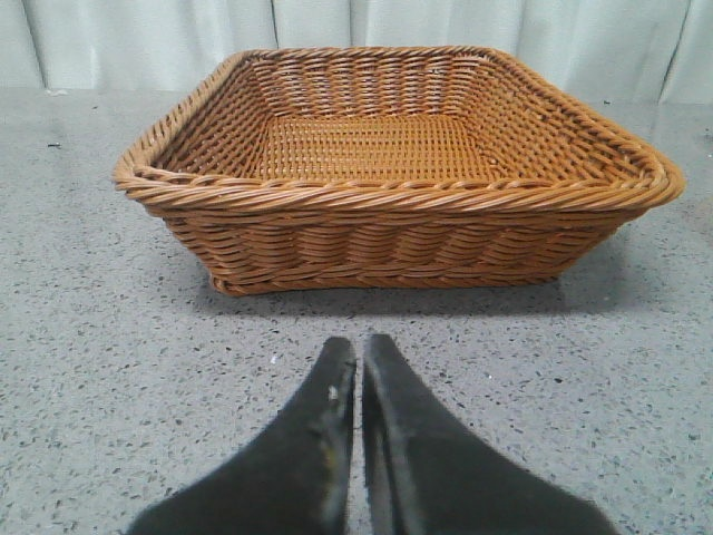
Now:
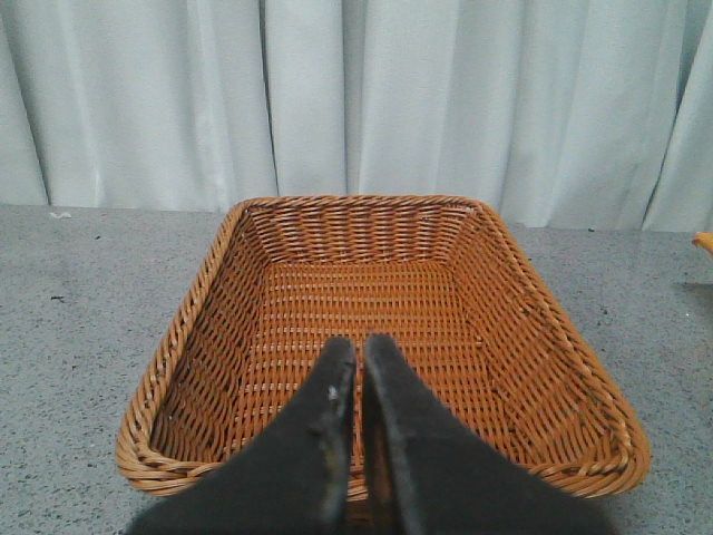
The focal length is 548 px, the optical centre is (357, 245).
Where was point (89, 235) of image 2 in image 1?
[86, 106]
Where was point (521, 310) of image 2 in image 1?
[540, 117]
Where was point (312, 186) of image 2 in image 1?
hidden
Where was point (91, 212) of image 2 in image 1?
[88, 91]
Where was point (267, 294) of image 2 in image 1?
[271, 137]
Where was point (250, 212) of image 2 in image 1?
[250, 62]
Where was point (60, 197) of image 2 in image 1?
[56, 81]
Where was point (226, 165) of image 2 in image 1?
[226, 36]
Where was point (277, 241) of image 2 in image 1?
[280, 95]
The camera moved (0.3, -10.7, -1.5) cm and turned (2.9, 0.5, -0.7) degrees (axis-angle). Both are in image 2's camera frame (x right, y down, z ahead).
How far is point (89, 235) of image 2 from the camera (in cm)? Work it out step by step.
Same point in image 1: (86, 106)
Lens distortion: small
Without the rotation = (86, 106) rotated by (-2.9, -0.5, 0.7) degrees = (85, 131)
Disparity in y = 131 − 235 = -104 px
Pixels from centre = 131 − 245 = -114 px
Depth = (focal length × move down − pixels from centre × move ahead) ÷ disparity = (548 × (-10.7) − (-114) × (-1.5)) ÷ (-104) = (-5863.6 − 171) ÷ (-104) = -6034.6 ÷ (-104) = 58.0 cm
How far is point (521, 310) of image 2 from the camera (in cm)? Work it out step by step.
Same point in image 1: (540, 117)
Lens distortion: small
Without the rotation = (540, 117) rotated by (-2.9, -0.5, 0.7) degrees = (534, 148)
Disparity in y = 148 − 310 = -162 px
Pixels from centre = 148 − 245 = -97 px
Depth = (focal length × move down − pixels from centre × move ahead) ÷ disparity = (548 × (-10.7) − (-97) × (-1.5)) ÷ (-162) = (-5863.6 − 145.5) ÷ (-162) = -6009.1 ÷ (-162) = 37.1 cm
